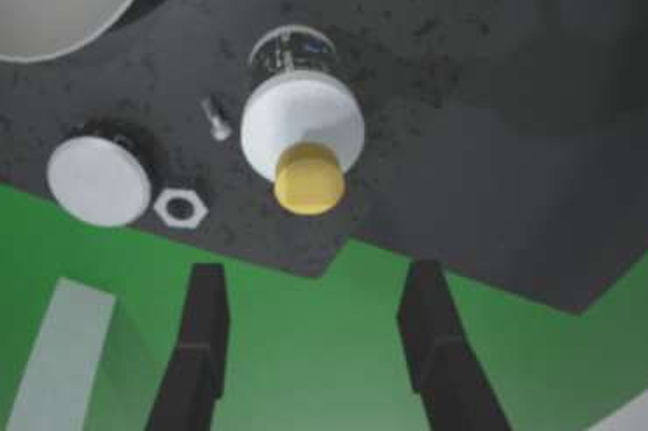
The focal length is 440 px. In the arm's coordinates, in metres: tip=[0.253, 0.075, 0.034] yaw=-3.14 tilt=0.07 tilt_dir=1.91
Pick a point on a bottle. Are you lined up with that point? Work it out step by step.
Bottle: pixel (300, 118)
Spot straight below the gripper: (303, 170)
Offset right in the picture ≈ 0.000 m
Offset up in the picture ≈ 0.011 m
Picture right, in the arm's axes = (cos(yaw), sin(yaw)) = (cos(-3.14), sin(-3.14)) = (-1.000, -0.002)
Picture up, in the arm's axes = (-sin(yaw), cos(yaw)) = (0.002, -1.000)
Move = offset right × picture right + offset up × picture up = 0.000 × (-1.000, -0.002) + 0.011 × (0.002, -1.000) = (0.000, -0.011) m
Target = tip + move = (0.253, 0.075) + (0.000, -0.011) = (0.253, 0.064) m
Distance to move = √(0.000² + (-0.011)²) = 0.011 m
Lined up (within 0.02 m)? 0.011 < 0.02, so yes
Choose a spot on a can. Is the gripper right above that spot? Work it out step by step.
Can: pixel (102, 172)
Spot straight below the gripper: (303, 170)
Offset right in the picture ≈ -0.138 m
Offset up in the picture ≈ -0.069 m
Picture right, in the arm's axes = (cos(yaw), sin(yaw)) = (cos(-3.14), sin(-3.14)) = (-1.000, -0.002)
Picture up, in the arm's axes = (-sin(yaw), cos(yaw)) = (0.002, -1.000)
Move = offset right × picture right + offset up × picture up = -0.138 × (-1.000, -0.002) + (-0.069) × (0.002, -1.000) = (0.138, 0.069) m
Target = tip + move = (0.253, 0.075) + (0.138, 0.069) = (0.391, 0.144) m
Distance to move = √(0.138² + 0.069²) = 0.154 m
Lined up (within 0.02 m)? 0.154 ≥ 0.02, so no
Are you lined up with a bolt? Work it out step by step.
Bolt: pixel (216, 120)
Spot straight below the gripper: (303, 170)
Offset right in the picture ≈ -0.053 m
Offset up in the picture ≈ -0.043 m, after correcting for the viewing angle (in raw pixels, the point is above the landing spot)
Picture right, in the arm's axes = (cos(yaw), sin(yaw)) = (cos(-3.14), sin(-3.14)) = (-1.000, -0.002)
Picture up, in the arm's axes = (-sin(yaw), cos(yaw)) = (0.002, -1.000)
Move = offset right × picture right + offset up × picture up = -0.053 × (-1.000, -0.002) + (-0.043) × (0.002, -1.000) = (0.053, 0.043) m
Target = tip + move = (0.253, 0.075) + (0.053, 0.043) = (0.306, 0.118) m
Distance to move = √(0.053² + 0.043²) = 0.068 m
Lined up (within 0.02 m)? 0.068 ≥ 0.02, so no
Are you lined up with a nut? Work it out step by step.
Nut: pixel (181, 211)
Spot straight below the gripper: (303, 170)
Offset right in the picture ≈ -0.090 m
Offset up in the picture ≈ -0.129 m
Picture right, in the arm's axes = (cos(yaw), sin(yaw)) = (cos(-3.14), sin(-3.14)) = (-1.000, -0.002)
Picture up, in the arm's axes = (-sin(yaw), cos(yaw)) = (0.002, -1.000)
Move = offset right × picture right + offset up × picture up = -0.090 × (-1.000, -0.002) + (-0.129) × (0.002, -1.000) = (0.090, 0.129) m
Target = tip + move = (0.253, 0.075) + (0.090, 0.129) = (0.343, 0.204) m
Distance to move = √(0.090² + 0.129²) = 0.157 m
Lined up (within 0.02 m)? 0.157 ≥ 0.02, so no
